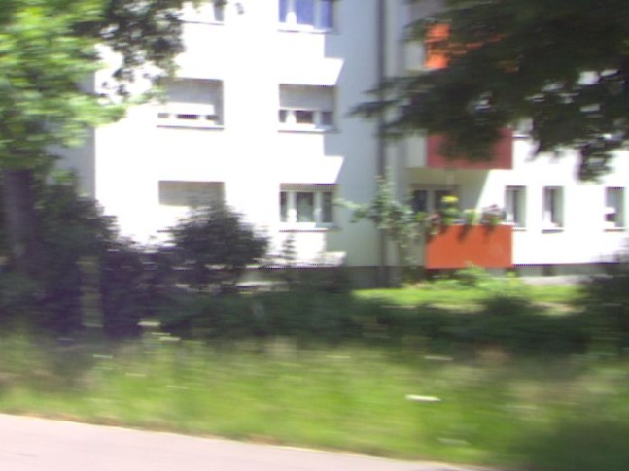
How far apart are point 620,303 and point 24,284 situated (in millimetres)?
7729

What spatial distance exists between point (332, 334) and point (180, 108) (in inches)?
589

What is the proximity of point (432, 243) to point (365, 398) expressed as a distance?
20358mm

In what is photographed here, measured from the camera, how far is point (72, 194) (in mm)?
15980

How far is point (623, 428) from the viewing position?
6.57 metres

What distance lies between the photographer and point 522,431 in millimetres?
6604

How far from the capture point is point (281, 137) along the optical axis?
26.6 meters

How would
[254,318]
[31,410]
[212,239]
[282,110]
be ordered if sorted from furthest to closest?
1. [282,110]
2. [212,239]
3. [254,318]
4. [31,410]

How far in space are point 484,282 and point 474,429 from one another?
825 inches

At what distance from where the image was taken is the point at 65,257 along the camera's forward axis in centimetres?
1262

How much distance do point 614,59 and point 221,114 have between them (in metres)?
15.6

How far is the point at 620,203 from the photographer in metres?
32.4

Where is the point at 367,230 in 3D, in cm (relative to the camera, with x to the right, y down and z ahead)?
(143, -13, 2802)

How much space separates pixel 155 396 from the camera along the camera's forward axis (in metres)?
7.63

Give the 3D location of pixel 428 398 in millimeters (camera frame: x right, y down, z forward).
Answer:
(776, 1117, 7071)

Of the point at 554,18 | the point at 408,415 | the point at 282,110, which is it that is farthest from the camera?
the point at 282,110

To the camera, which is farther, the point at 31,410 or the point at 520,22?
the point at 520,22

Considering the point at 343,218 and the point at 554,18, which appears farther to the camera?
the point at 343,218

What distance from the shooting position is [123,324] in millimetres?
12423

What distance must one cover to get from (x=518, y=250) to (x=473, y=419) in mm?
23767

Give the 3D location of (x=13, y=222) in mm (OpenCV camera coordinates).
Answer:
(-4524, -188, 13883)

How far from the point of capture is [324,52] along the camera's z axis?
2730 cm
